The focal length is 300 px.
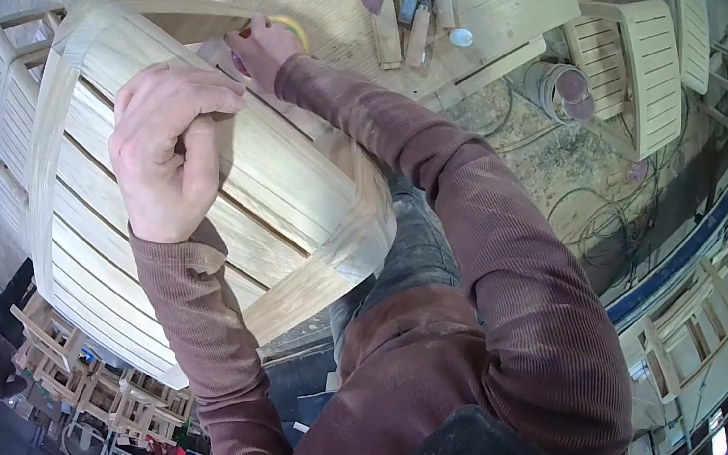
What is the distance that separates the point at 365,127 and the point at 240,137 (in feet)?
0.461

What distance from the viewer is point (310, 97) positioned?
289 millimetres

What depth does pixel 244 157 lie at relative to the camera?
0.166 m

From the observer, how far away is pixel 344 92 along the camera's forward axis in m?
0.274

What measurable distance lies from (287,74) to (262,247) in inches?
7.96

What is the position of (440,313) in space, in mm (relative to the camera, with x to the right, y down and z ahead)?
(107, 118, 397)

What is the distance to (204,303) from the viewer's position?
192 millimetres

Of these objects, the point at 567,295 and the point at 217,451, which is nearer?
the point at 567,295

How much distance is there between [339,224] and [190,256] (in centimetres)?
9.9

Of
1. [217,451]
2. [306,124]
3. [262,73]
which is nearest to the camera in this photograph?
[217,451]

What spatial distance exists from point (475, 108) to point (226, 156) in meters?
1.069

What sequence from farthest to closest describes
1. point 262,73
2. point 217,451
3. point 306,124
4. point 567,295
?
point 306,124
point 262,73
point 217,451
point 567,295

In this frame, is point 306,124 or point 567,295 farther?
point 306,124

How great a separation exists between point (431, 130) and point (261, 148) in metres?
0.147

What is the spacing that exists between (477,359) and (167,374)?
44.0 cm

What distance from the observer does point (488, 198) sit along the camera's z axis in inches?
8.09

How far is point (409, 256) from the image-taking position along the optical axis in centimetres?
52.9

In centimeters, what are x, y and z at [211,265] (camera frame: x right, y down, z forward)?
(-10.0, 2.6, 18.0)

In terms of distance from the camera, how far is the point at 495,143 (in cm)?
110.9

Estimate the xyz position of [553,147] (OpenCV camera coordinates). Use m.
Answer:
(0.850, -0.337, 1.116)

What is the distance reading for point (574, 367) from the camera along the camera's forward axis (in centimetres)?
11.0

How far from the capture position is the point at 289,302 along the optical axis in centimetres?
23.6
